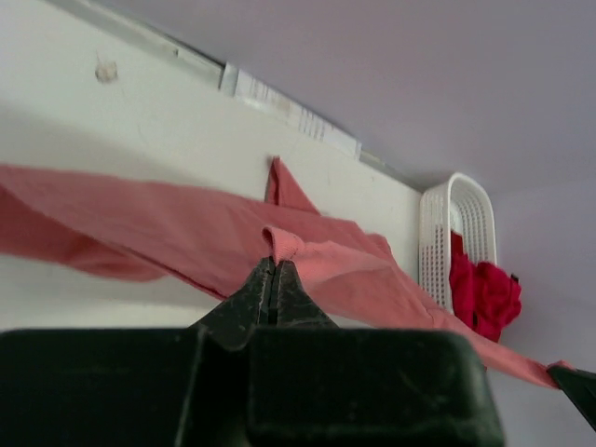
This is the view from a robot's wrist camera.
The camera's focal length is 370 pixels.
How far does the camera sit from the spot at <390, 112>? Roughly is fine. About 0.64 metres.
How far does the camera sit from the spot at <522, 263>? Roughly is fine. About 0.86 metres.
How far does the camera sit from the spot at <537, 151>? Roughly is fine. About 0.72 metres.
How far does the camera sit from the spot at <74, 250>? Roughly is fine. About 0.36 metres.
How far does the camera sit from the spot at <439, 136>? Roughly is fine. About 0.70 metres.
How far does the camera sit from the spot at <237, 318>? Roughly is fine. About 0.09 metres.
